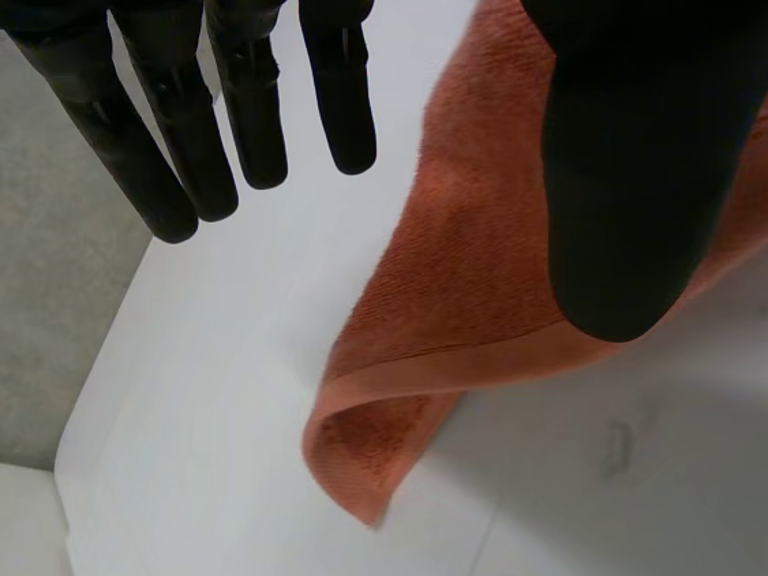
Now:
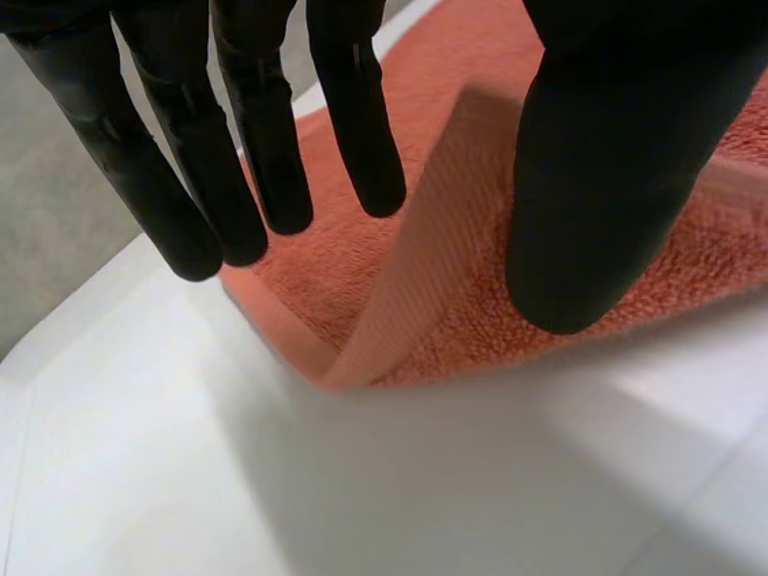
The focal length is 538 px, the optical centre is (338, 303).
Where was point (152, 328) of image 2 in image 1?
[177, 394]
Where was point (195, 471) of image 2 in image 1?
[266, 491]
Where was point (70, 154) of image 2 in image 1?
[31, 271]
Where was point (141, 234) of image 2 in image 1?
[119, 308]
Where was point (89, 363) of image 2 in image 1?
[139, 439]
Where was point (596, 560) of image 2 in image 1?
[503, 457]
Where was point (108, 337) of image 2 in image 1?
[143, 412]
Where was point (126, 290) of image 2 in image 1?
[135, 366]
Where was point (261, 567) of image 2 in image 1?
[335, 533]
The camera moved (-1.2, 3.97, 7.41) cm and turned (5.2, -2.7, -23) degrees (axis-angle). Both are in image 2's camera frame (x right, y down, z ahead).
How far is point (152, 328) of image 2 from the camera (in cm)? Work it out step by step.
In image 1: (177, 394)
Lens distortion: small
Without the rotation = (177, 394) rotated by (-5.2, 2.7, 23) degrees = (169, 376)
Shift in y = 376 − 328 = 48 px
Pixels from centre = 376 − 303 = 73 px
Depth = (focal length × move down − pixels from centre × move ahead) ÷ shift = (538 × 3.97 − 73 × 7.41) ÷ 48 = (2135.86 − 540.93) ÷ 48 = 1594.93 ÷ 48 = 33.2 cm
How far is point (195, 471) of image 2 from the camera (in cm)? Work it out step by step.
In image 1: (266, 491)
Lens distortion: small
Without the rotation = (266, 491) rotated by (-5.2, 2.7, 23) degrees = (210, 505)
Shift in y = 505 − 471 = 34 px
Pixels from centre = 505 − 303 = 202 px
Depth = (focal length × move down − pixels from centre × move ahead) ÷ shift = (538 × 3.97 − 202 × 7.41) ÷ 34 = (2135.86 − 1496.82) ÷ 34 = 639.04 ÷ 34 = 18.8 cm
